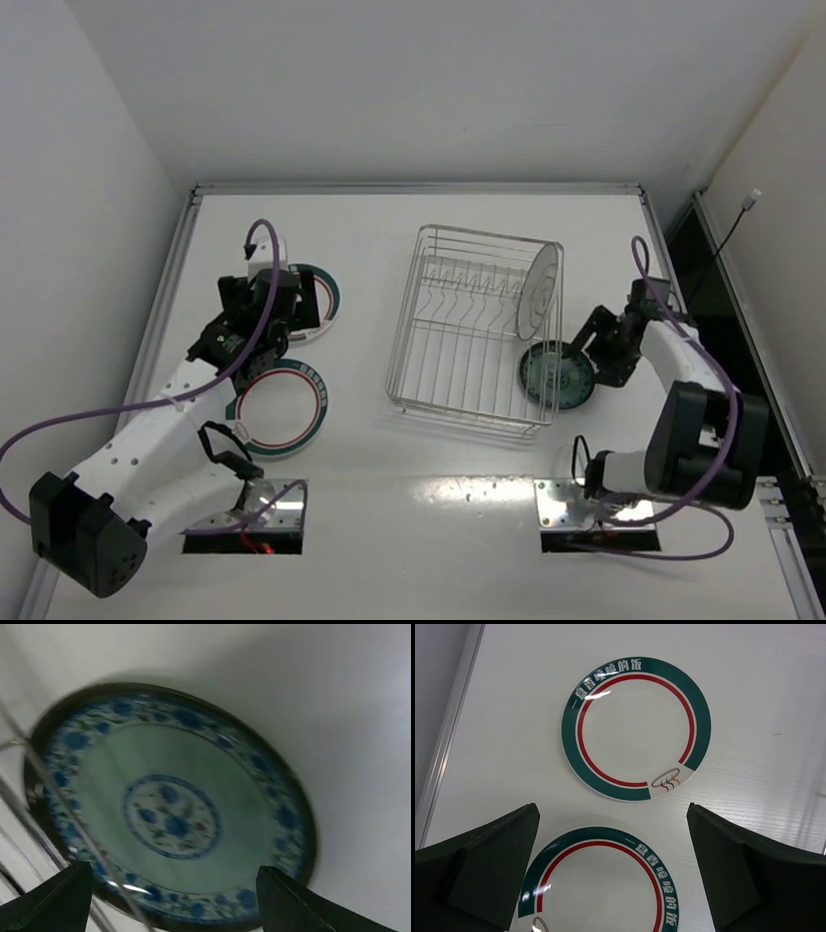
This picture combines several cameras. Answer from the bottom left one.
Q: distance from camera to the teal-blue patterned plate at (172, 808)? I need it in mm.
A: It's roughly 190 millimetres from the lens.
